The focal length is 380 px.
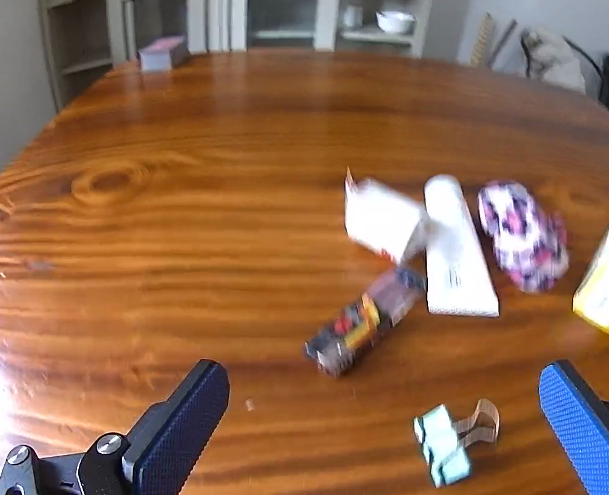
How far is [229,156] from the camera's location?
33.9cm

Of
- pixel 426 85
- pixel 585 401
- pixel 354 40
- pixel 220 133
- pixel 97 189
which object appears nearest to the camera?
pixel 585 401

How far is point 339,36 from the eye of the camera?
1.456 m

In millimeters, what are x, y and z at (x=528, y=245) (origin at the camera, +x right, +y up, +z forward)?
(130, 1, 195)

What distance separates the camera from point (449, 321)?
20.4 cm

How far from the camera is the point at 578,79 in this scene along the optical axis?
1.349 meters

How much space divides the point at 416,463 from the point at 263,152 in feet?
0.925

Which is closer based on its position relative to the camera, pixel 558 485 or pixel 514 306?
pixel 558 485

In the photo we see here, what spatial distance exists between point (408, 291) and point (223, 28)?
1489mm

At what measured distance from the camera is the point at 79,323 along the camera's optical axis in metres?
0.204

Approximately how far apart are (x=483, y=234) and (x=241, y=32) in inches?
57.07

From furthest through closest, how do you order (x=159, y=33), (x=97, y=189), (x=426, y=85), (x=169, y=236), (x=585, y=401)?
(x=159, y=33) > (x=426, y=85) > (x=97, y=189) > (x=169, y=236) > (x=585, y=401)

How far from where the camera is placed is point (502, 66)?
1740mm

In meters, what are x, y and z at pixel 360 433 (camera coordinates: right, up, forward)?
(0.023, -0.086, 0.159)

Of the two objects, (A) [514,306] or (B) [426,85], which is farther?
(B) [426,85]

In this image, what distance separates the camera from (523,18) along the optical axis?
1556 mm

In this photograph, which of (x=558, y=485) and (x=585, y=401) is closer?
(x=585, y=401)

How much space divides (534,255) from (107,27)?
1.816m

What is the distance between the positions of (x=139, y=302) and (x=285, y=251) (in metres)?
0.100

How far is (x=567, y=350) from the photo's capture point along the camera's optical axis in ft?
0.601

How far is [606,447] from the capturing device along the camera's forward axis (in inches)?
2.07

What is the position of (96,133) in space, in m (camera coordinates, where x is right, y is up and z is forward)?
(-0.255, 0.132, 0.391)

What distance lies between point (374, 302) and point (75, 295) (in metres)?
0.193
